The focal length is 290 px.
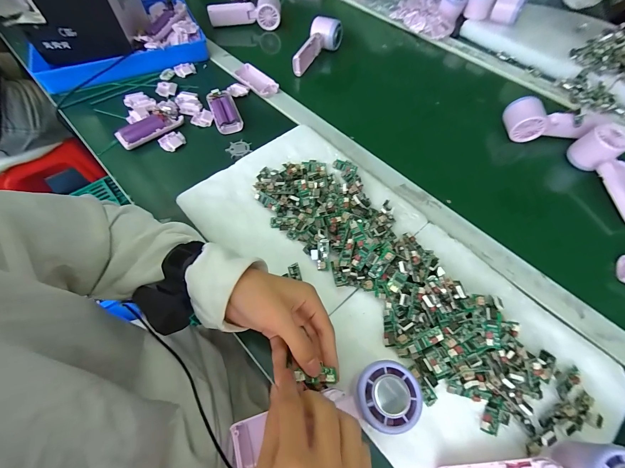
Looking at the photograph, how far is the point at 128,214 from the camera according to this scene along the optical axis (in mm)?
336

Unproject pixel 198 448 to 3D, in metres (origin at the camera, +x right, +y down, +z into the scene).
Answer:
(-0.128, 0.241, 0.320)

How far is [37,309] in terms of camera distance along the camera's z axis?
0.22 m

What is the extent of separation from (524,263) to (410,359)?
216 mm

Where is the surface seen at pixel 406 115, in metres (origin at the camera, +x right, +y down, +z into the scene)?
(0.362, -0.455, 1.092)

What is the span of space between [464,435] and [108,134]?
27.75 inches

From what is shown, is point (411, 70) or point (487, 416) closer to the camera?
point (487, 416)

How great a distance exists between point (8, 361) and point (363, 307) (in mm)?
300

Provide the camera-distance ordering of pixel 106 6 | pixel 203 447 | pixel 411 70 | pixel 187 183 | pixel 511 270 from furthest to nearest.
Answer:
pixel 411 70, pixel 106 6, pixel 187 183, pixel 511 270, pixel 203 447

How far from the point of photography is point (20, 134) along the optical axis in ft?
2.44

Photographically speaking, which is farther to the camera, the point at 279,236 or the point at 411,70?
the point at 411,70

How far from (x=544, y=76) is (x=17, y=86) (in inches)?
49.25

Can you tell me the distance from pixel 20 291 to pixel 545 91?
2.813ft

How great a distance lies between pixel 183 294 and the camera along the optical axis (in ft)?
0.94

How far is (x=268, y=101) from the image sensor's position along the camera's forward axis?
0.54m

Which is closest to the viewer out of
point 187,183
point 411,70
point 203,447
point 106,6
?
point 203,447

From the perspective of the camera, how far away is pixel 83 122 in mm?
526

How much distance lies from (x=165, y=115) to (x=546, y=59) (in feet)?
2.51

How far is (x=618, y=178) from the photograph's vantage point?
0.43 meters

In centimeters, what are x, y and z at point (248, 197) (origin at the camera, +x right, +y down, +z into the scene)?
(-9.2, -5.2, 41.0)

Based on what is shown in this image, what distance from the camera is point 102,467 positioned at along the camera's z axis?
0.22 m

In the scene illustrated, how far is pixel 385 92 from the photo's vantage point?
3.456ft

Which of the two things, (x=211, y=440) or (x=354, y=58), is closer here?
(x=211, y=440)
